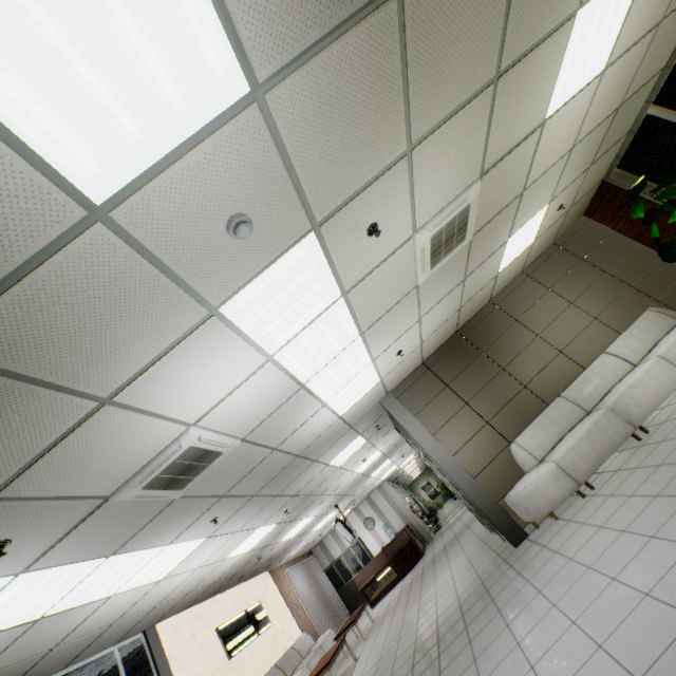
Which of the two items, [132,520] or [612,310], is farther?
[612,310]

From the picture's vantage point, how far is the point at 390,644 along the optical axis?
6.73 m

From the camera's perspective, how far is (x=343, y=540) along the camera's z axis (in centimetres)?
1677

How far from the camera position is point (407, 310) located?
481cm

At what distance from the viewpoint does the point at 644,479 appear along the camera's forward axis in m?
3.90

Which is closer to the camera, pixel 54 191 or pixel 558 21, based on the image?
pixel 54 191

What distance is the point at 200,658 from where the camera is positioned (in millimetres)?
7613

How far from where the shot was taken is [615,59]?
3926mm

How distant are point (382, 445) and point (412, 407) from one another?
4.18m

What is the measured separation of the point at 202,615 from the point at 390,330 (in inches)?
355

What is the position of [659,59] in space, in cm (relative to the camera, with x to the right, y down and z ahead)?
(447, -387, 470)

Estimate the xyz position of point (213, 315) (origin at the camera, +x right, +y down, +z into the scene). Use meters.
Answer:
(-0.94, -0.17, 2.57)

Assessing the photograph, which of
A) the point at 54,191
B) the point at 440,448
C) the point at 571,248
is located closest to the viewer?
the point at 54,191

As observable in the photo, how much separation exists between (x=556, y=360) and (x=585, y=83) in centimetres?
448

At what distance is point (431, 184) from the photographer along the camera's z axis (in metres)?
3.22

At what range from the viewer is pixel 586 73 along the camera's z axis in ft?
12.1

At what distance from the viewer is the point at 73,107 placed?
1.35m

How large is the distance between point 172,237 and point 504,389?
251 inches

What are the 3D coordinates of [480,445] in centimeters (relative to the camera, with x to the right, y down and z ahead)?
(262, 198, 623)

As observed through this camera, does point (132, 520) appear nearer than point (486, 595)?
Yes

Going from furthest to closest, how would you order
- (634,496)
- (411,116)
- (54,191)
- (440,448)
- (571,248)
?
(571,248) > (440,448) > (634,496) > (411,116) > (54,191)

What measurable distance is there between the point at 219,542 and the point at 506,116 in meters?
7.75

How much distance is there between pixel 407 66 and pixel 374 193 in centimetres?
84
